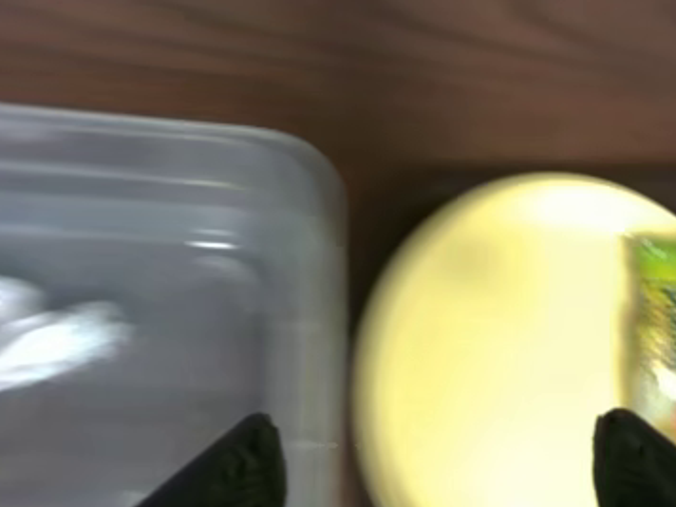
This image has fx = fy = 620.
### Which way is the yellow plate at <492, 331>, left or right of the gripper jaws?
right

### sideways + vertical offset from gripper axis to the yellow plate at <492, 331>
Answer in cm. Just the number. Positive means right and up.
2.7, -8.9

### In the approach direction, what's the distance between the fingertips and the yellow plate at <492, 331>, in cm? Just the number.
15.2

